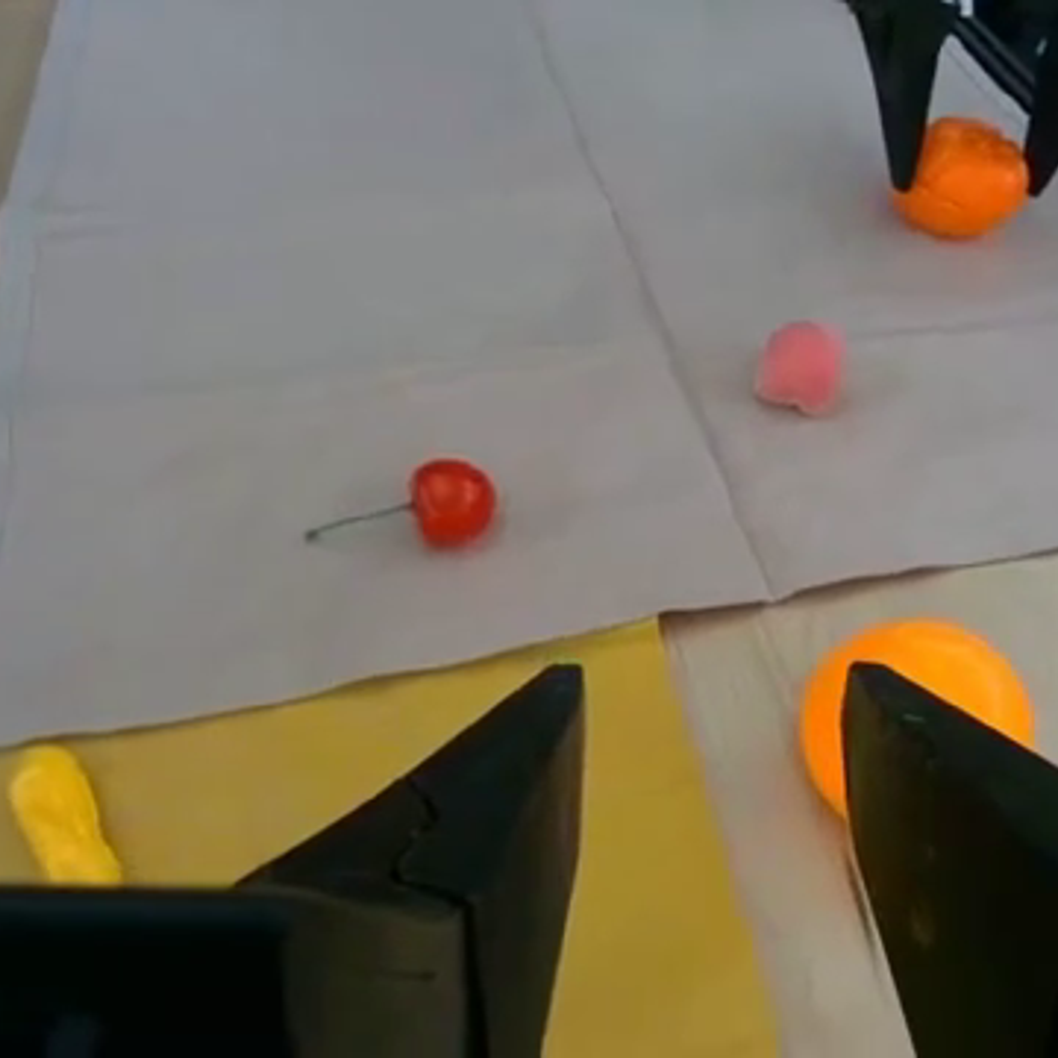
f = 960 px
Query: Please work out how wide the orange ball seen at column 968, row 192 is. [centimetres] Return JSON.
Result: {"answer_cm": 4.5}
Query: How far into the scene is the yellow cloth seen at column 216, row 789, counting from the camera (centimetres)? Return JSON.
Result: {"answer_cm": 23.0}
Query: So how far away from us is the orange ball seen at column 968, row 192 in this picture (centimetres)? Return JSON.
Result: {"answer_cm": 37.6}
